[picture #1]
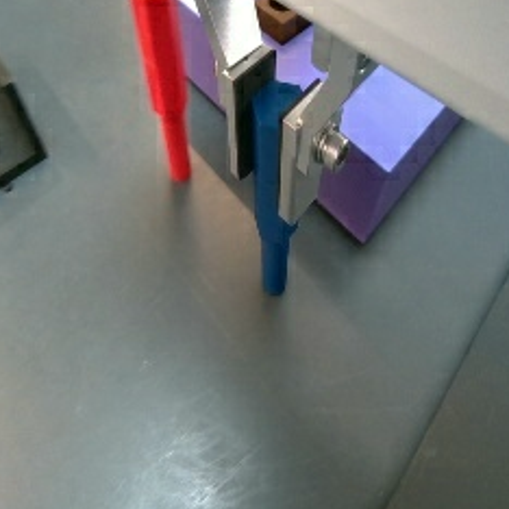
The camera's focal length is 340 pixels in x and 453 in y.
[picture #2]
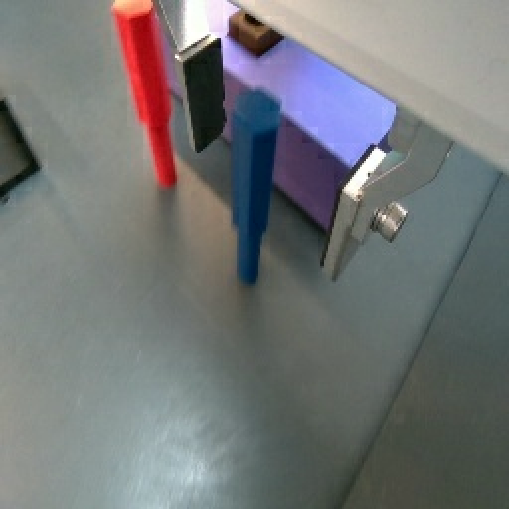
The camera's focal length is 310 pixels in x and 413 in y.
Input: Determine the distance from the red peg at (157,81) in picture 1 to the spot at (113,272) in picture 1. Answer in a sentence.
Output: The straight-line distance between the red peg at (157,81) in picture 1 and the spot at (113,272) in picture 1 is 9.0 cm.
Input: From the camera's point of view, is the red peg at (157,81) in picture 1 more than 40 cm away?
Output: Nope
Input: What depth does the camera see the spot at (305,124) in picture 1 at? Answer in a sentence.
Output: From the lens, the spot at (305,124) in picture 1 is about 11.6 cm away.
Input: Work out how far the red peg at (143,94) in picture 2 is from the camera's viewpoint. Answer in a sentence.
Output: From the lens, the red peg at (143,94) in picture 2 is about 18.4 cm away.
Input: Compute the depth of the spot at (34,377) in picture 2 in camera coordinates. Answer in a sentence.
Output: The distance between the lens and the spot at (34,377) in picture 2 is 17.7 cm.
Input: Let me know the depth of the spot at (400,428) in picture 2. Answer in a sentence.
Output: The camera sees the spot at (400,428) in picture 2 at a depth of 15.8 cm.
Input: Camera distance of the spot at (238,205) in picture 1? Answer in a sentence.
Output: The distance between the lens and the spot at (238,205) in picture 1 is 23.6 cm.
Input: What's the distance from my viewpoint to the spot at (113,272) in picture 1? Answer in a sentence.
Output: The estimated depth of the spot at (113,272) in picture 1 from the camera is 21.0 cm.
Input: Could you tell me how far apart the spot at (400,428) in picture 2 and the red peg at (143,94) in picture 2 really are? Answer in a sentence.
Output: Between the spot at (400,428) in picture 2 and the red peg at (143,94) in picture 2, the distance is 19.9 cm.
